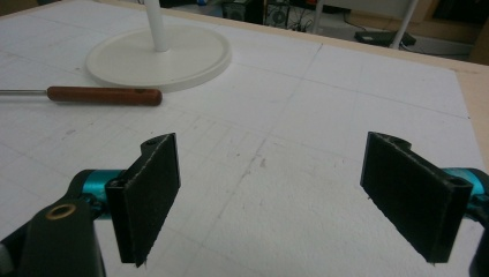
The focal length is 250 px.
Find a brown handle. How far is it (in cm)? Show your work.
Location: (107, 95)
Endpoints: (47, 93), (160, 97)
Apparent span = √((160 − 47)² + (97 − 93)²) = 113 px
Real span ≈ 12.5 cm
Distance from the camera = focal length × real span / apparent span = 250 × 12.5 / 113 = 27.7 cm
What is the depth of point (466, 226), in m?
0.185
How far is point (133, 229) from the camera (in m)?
0.065
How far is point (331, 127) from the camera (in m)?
0.266
